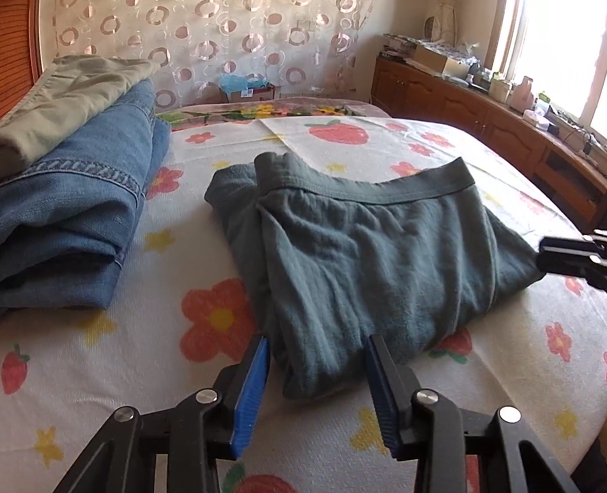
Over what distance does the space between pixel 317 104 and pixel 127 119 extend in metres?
1.299

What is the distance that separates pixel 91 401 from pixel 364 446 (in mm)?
135

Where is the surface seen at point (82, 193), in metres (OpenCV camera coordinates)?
(-0.110, -0.030, 0.110)

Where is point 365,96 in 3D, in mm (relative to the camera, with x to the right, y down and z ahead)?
(469, -1185, 1988)

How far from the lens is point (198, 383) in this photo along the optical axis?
0.116m

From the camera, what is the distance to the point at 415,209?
0.543 ft

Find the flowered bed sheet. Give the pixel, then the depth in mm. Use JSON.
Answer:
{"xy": [93, 380], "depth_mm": 106}

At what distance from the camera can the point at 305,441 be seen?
10.1 centimetres

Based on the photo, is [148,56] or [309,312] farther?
[148,56]

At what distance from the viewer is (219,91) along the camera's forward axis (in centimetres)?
166.3

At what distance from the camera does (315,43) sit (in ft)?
5.285

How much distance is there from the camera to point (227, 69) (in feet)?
5.222

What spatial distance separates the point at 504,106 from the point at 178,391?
1720 mm

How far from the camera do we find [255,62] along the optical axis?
1619 millimetres

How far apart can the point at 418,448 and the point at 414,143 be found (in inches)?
14.41

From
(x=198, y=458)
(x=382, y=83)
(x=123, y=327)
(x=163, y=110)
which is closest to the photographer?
(x=198, y=458)

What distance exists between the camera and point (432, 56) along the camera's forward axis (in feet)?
4.543

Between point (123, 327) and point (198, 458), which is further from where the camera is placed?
point (123, 327)
